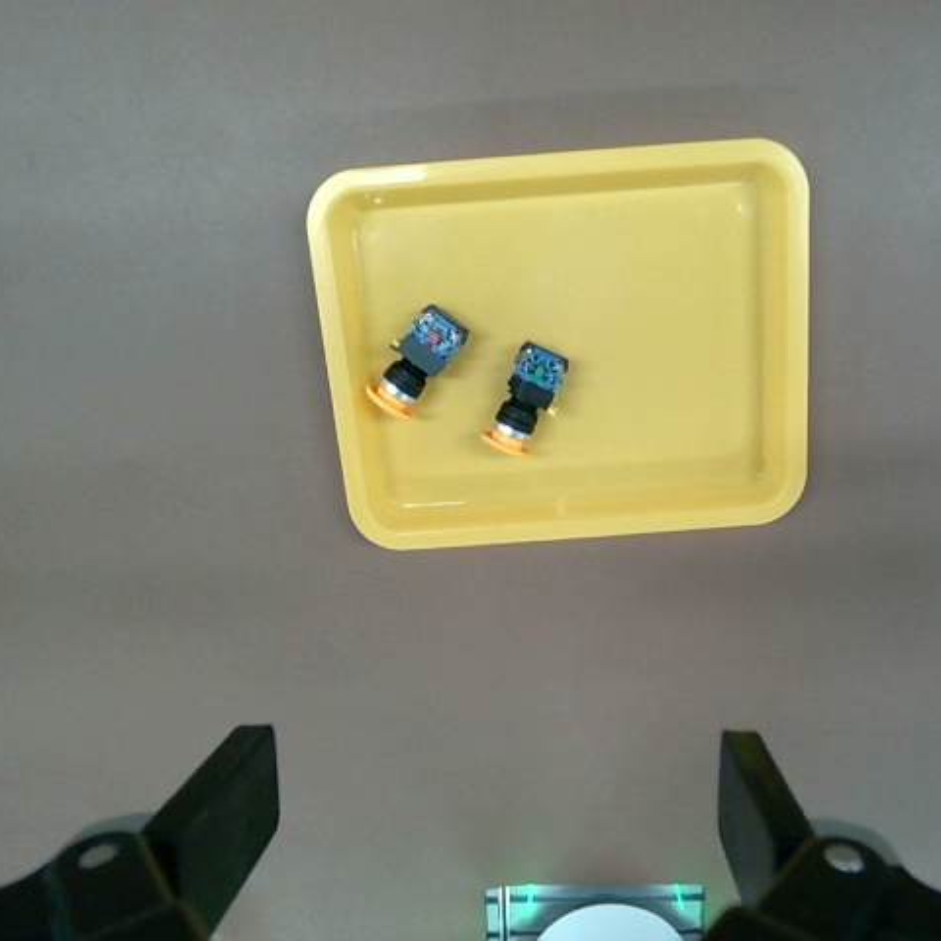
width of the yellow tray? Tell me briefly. 331 mm, roughly.
